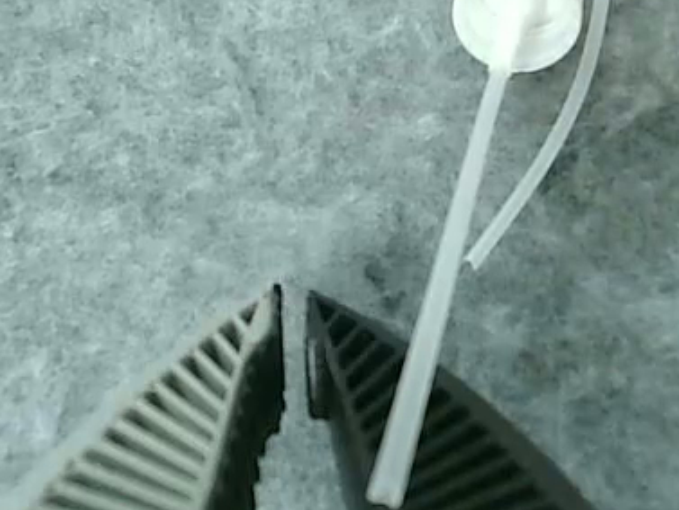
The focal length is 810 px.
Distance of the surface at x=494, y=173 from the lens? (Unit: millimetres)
~150 mm
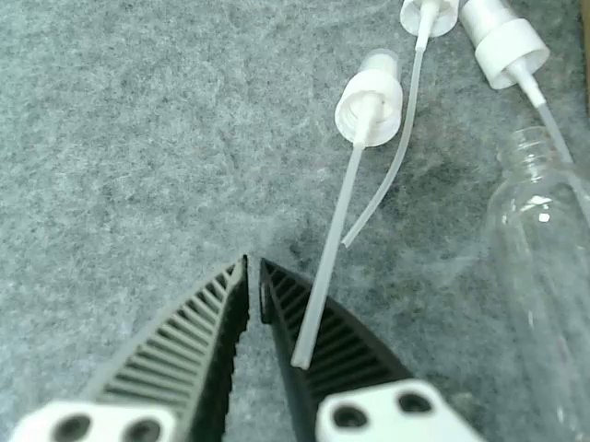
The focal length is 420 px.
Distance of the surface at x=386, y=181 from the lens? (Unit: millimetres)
~153 mm
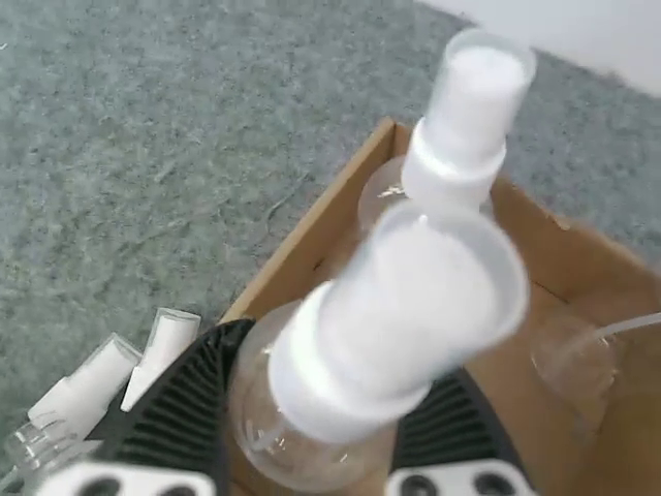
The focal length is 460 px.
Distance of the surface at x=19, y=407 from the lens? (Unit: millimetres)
~225 mm
